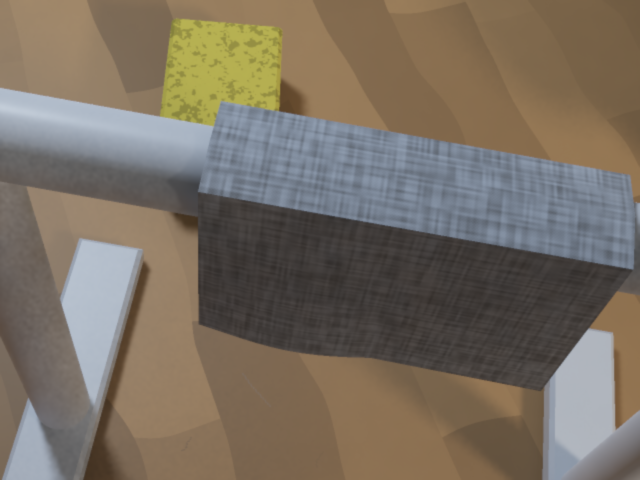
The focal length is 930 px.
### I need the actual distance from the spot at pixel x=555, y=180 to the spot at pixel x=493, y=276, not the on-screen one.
1 inch

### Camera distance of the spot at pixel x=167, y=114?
17 inches

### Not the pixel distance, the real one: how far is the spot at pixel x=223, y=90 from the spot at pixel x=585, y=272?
11 inches

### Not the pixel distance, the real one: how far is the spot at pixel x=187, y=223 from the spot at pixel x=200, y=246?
9 inches

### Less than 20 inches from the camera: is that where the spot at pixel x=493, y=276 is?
Yep

